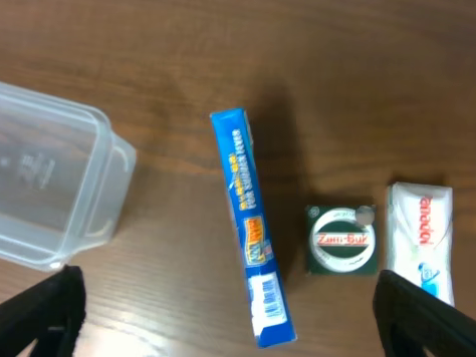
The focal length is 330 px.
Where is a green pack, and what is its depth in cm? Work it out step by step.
Location: (342, 240)
Opposite edges: (307, 240), (376, 240)
Size in the image = 376 - 307 = 69 px
Actual size ≈ 6.1 cm
Depth = focal length * actual size / size in the image = 330 * 6.1 / 69 = 29.2 cm
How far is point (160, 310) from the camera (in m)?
0.330
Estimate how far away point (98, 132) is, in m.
0.258
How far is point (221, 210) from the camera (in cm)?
33.7
